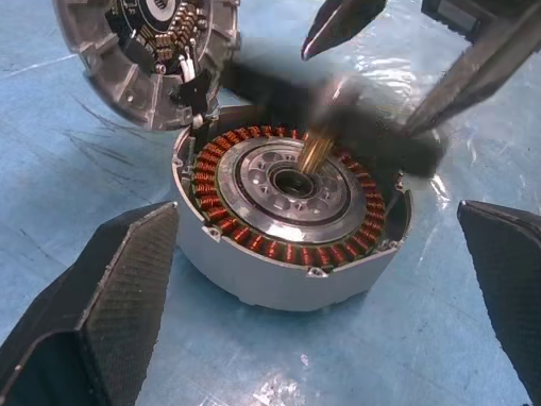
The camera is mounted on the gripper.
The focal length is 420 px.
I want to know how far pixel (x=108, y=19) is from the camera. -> 11.9 cm.
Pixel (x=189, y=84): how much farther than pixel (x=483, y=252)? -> 5.6 cm.
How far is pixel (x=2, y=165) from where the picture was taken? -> 16.7 cm.
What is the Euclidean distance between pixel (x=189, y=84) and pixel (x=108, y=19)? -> 3.7 cm.
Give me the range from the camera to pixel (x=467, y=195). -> 23.7 cm.
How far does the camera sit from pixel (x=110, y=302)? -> 6.7 cm.
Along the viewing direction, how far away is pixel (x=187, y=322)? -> 14.1 cm.
